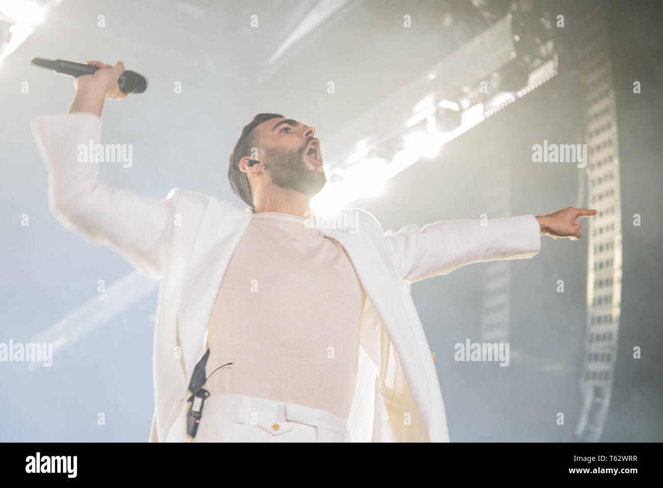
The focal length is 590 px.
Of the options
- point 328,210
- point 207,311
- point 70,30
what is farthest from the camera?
point 328,210

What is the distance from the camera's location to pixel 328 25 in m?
2.87

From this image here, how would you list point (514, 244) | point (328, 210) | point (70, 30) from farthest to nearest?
point (328, 210), point (70, 30), point (514, 244)

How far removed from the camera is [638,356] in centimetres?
282

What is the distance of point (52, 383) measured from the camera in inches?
115

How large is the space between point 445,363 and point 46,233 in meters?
2.12

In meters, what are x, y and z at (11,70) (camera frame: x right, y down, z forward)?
(-1.51, -0.82, 2.79)

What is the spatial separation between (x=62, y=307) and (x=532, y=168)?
8.04 ft

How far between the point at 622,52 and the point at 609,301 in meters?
1.22

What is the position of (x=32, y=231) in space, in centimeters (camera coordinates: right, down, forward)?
(-147, -6, 291)

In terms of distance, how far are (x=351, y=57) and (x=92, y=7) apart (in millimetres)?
1230

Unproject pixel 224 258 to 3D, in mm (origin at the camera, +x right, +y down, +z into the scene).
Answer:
(-214, 29, 1188)

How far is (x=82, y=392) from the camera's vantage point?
2992 millimetres

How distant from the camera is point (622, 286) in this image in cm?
283

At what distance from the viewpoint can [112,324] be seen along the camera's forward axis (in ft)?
10.3

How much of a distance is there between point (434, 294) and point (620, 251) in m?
0.92

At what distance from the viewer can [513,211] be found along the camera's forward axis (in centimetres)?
297

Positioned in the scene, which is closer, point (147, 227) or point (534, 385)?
point (147, 227)

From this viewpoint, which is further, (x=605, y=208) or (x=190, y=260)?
(x=605, y=208)

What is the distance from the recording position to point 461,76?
112 inches

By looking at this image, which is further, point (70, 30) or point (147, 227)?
point (70, 30)

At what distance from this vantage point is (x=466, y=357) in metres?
2.99

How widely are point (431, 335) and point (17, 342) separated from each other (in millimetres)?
2081
